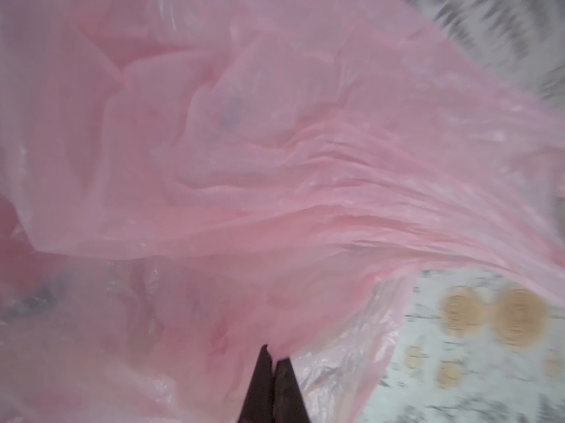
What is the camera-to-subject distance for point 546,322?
15.8cm

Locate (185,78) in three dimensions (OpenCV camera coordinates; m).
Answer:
(-0.050, -0.064, 0.123)

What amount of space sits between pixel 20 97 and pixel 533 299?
309mm

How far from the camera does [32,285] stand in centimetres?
11.4

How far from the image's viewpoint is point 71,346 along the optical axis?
0.384 ft

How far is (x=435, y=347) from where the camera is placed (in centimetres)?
14.9

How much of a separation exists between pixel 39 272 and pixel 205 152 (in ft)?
0.331

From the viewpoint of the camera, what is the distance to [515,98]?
6.03 inches

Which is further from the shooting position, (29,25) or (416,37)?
(416,37)

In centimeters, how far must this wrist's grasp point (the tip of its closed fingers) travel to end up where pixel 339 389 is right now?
7.5

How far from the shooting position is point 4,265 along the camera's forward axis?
0.111 meters

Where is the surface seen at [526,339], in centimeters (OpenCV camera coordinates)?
(15.8, 7.8, 15.6)

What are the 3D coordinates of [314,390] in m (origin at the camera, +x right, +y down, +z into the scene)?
(0.018, 0.098, 0.135)

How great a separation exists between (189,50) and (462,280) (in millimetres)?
200

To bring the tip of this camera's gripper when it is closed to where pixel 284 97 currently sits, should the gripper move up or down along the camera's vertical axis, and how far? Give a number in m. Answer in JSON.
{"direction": "up", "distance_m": 0.113}

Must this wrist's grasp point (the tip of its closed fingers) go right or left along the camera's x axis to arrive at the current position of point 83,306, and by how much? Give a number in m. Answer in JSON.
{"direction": "left", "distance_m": 0.100}

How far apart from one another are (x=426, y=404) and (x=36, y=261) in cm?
23.5

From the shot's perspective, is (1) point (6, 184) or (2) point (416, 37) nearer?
(1) point (6, 184)

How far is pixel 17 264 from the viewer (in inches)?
4.42

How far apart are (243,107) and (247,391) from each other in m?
0.119

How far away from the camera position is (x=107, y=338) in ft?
0.392

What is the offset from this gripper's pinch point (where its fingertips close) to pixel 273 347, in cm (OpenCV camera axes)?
(-0.1, 1.7, 3.8)

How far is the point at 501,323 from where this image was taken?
15.4cm

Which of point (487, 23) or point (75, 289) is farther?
point (487, 23)

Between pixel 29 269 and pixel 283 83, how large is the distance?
0.158 meters
